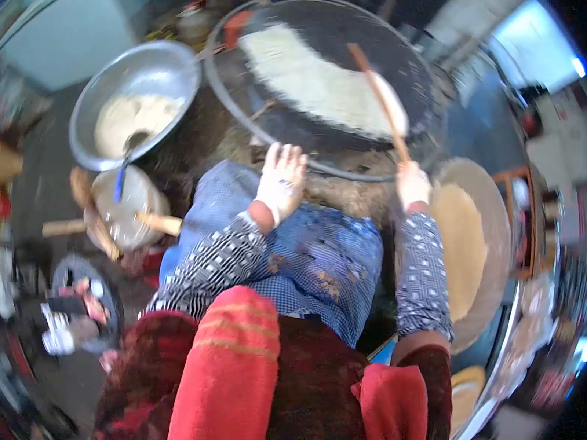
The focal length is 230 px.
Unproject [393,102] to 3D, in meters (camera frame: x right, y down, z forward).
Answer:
(0.257, -0.291, 0.470)

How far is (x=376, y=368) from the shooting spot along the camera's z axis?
0.192m

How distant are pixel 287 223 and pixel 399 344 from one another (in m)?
0.367

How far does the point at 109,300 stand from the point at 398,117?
85.8 centimetres

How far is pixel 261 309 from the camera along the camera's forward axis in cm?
24.6

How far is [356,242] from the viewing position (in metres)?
0.604

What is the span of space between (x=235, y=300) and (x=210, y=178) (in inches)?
13.80

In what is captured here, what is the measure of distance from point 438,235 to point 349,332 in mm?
277

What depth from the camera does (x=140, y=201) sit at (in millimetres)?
555

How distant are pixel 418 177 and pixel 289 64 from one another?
41.4 centimetres

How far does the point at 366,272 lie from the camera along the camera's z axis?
556mm

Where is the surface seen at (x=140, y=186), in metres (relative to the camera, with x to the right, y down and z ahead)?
(-0.438, -0.099, 0.537)

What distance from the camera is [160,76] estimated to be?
2.126 feet

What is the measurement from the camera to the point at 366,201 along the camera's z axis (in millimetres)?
1060

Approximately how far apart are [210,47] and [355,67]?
423 millimetres

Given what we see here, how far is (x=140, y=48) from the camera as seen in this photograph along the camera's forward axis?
0.570 meters

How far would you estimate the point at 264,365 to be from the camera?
170 mm

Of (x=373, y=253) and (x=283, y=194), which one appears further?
(x=373, y=253)

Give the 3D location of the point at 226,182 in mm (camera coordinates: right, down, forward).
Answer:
(-152, -87, 494)
